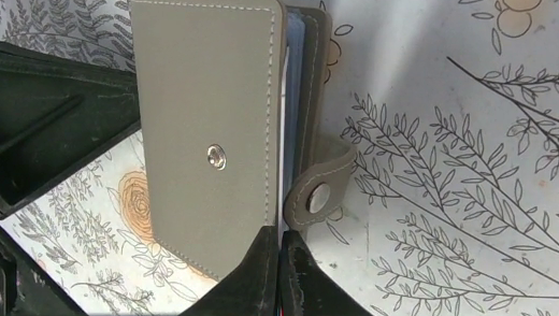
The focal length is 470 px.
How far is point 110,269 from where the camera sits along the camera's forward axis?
10.88 inches

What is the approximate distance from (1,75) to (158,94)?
7.0 centimetres

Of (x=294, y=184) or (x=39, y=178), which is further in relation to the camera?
(x=39, y=178)

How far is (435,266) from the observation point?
15.8 centimetres

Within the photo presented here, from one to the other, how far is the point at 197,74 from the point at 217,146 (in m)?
0.03

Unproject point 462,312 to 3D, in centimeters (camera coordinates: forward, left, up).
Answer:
(15.6, -6.3, -5.3)

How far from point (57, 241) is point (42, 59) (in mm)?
154

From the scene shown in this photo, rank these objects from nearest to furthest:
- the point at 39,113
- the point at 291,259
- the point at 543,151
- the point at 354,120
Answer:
1. the point at 291,259
2. the point at 543,151
3. the point at 354,120
4. the point at 39,113

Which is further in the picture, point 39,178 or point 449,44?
point 39,178

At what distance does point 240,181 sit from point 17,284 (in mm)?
292

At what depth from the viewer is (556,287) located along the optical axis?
0.14 m

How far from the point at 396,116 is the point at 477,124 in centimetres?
2.6

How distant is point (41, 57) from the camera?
0.638 feet

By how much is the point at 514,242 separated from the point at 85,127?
0.556 feet

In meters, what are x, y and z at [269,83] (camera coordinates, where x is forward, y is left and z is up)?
(0.138, 0.003, 0.022)

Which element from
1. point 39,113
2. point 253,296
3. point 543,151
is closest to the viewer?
point 253,296

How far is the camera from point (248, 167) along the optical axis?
0.496ft

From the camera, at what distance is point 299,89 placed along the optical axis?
0.482 ft

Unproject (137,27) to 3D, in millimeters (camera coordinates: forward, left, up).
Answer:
(167, 50, 46)

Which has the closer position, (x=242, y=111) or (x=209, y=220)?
(x=242, y=111)

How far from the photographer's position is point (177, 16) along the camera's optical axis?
15.4 cm

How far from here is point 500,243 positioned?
0.14 meters

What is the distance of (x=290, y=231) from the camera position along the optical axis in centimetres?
13.5
